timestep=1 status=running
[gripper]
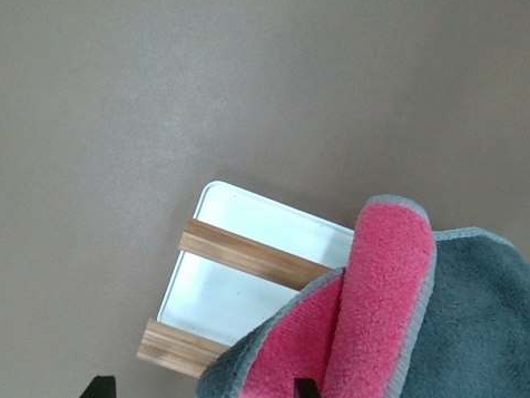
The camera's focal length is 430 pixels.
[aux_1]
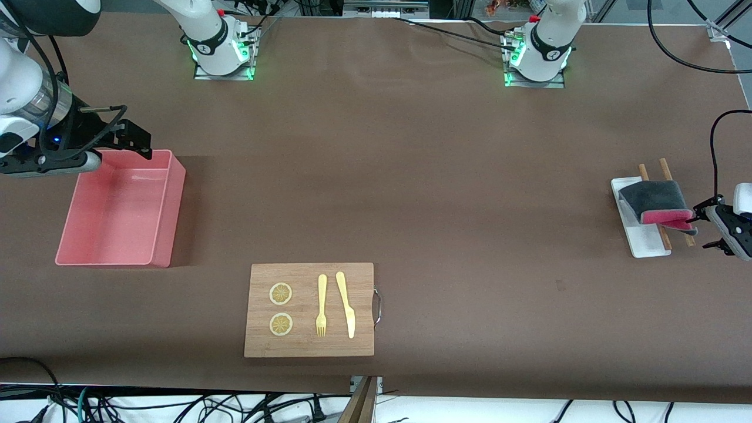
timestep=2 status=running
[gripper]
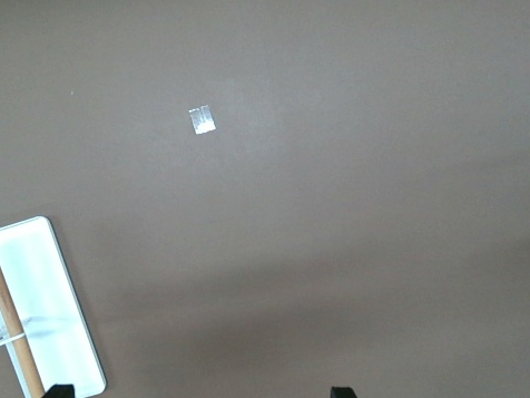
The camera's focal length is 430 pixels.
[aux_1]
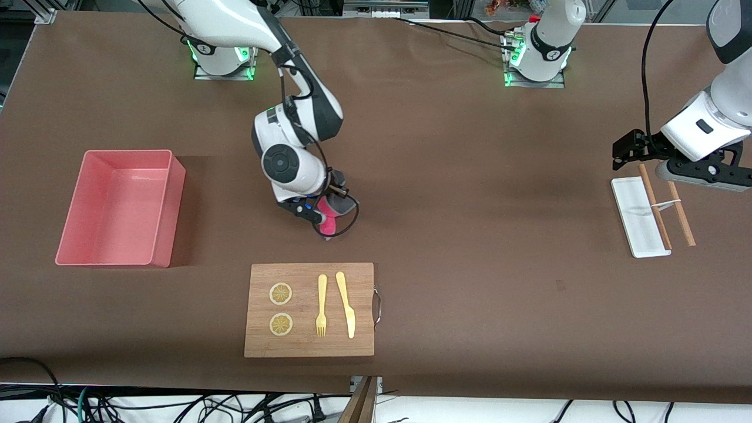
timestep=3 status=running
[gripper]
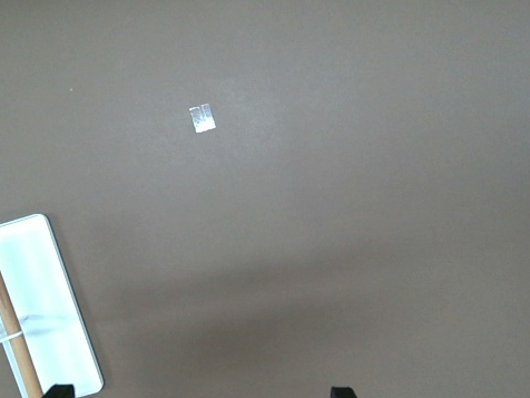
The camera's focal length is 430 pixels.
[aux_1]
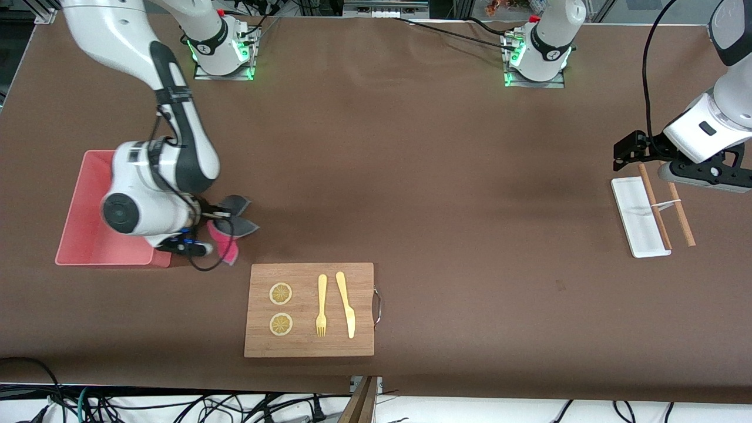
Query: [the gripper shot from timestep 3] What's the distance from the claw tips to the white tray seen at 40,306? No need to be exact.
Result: ~43 cm
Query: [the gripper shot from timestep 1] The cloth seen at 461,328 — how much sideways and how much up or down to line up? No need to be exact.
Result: 10 cm to the right / 2 cm up
